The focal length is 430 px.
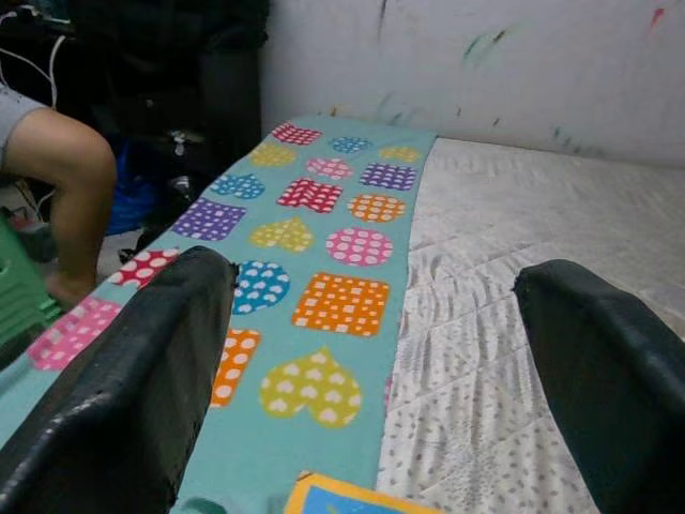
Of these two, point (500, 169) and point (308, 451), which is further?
point (500, 169)

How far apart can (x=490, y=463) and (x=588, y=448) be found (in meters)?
0.45

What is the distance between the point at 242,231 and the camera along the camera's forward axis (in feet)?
2.72

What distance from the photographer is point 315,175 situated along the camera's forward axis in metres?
1.04

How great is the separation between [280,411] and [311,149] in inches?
31.43

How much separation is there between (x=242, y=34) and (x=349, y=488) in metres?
1.04

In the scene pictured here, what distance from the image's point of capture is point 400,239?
2.751ft

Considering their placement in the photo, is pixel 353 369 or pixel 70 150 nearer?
pixel 353 369

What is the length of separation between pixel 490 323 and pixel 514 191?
19.62 inches

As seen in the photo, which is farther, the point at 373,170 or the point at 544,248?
the point at 373,170

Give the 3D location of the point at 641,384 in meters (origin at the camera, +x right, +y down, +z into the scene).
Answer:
(0.042, 0.019, 0.062)

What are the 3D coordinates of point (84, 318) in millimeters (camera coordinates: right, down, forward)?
(-369, 93, 613)

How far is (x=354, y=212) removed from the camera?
90.8cm

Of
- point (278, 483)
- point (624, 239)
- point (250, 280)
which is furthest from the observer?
point (624, 239)

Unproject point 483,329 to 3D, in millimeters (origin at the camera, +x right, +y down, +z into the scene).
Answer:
(205, 113, 642)

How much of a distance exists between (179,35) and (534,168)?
94.9 cm

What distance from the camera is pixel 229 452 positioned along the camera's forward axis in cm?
46.5

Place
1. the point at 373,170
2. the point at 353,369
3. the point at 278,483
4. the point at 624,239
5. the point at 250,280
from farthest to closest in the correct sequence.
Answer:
1. the point at 373,170
2. the point at 624,239
3. the point at 250,280
4. the point at 353,369
5. the point at 278,483

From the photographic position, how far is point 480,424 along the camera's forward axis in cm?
50.9

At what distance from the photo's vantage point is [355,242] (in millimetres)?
819

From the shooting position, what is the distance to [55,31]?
3.613 ft

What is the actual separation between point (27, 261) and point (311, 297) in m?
0.69

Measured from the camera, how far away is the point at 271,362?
0.57m
